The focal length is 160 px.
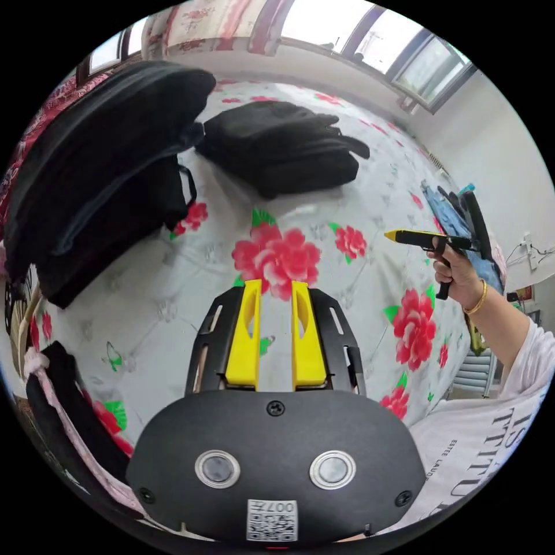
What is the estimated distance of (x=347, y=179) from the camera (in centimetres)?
25.5

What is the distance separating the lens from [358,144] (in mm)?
211

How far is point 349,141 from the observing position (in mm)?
199

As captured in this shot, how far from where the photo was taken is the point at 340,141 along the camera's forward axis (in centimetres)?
19.0
